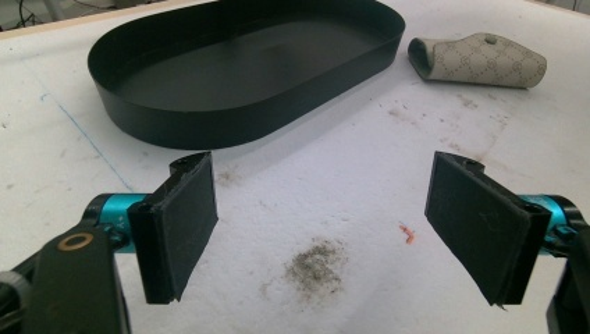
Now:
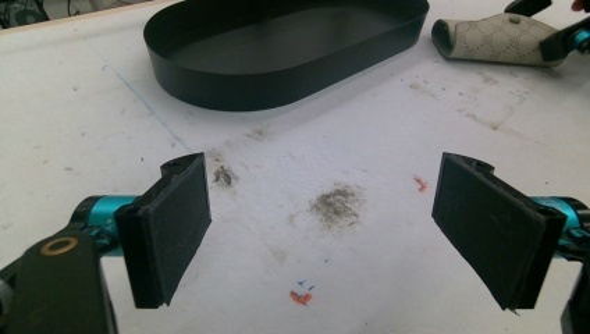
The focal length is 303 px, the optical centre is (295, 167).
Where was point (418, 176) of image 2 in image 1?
[404, 223]
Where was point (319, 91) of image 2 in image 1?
[292, 121]
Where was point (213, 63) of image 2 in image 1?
[174, 89]
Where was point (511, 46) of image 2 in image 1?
[489, 68]
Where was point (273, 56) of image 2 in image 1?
[241, 80]
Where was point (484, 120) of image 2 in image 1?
[468, 151]
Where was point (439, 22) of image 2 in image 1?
[415, 41]
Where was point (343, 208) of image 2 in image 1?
[323, 270]
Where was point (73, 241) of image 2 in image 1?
on the gripper
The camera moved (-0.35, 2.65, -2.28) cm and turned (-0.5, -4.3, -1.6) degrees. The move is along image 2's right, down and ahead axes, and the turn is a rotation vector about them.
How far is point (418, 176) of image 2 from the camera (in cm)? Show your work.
Match in image 1: (404, 223)
Lens distortion: small
Without the rotation = (404, 223) rotated by (0.5, 4.3, 1.6) degrees = (429, 225)
Disparity in y = 225 − 176 = 49 px
Pixels from centre = 225 − 167 = 58 px
Depth = (focal length × move down − pixels from centre × move ahead) / disparity = (303 × 2.65 − 58 × (-2.28)) / 49 = (802.95 − (-132.24)) / 49 = 935.19 / 49 = 19.1 cm
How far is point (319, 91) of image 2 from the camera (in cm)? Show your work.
Match in image 1: (292, 121)
Lens distortion: small
Without the rotation = (292, 121) rotated by (0.5, 4.3, 1.6) degrees = (316, 118)
Disparity in y = 118 − 91 = 27 px
Pixels from centre = 118 − 167 = -49 px
Depth = (focal length × move down − pixels from centre × move ahead) / disparity = (303 × 2.65 − (-49) × (-2.28)) / 27 = (802.95 − 111.72) / 27 = 691.23 / 27 = 25.6 cm
